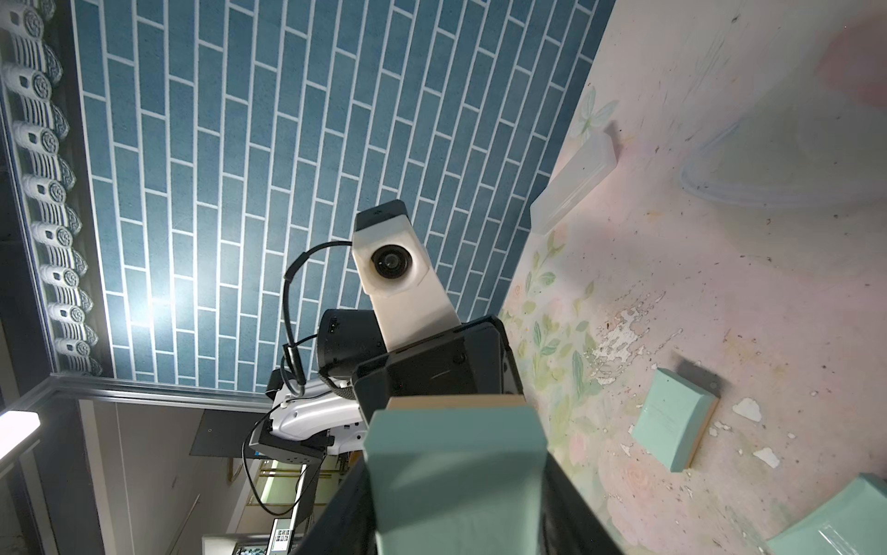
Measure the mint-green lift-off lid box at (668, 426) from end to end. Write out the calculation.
Actual size ≈ 8.0 cm
Edge pixels: (655, 457), (689, 381)
Size in the image = √((689 − 655)² + (457 − 381)²) = 83 px
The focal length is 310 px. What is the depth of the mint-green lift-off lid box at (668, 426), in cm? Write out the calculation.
Distance from the camera = focal length × actual size ÷ size in the image = 310 × 8.0 ÷ 83 = 29.9 cm
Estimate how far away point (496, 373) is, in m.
0.172
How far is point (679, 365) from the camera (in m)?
0.340
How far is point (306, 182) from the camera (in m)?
0.610
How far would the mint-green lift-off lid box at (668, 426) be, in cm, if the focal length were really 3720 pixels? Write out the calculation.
Distance from the camera = focal length × actual size ÷ size in the image = 3720 × 8.0 ÷ 83 = 358.6 cm
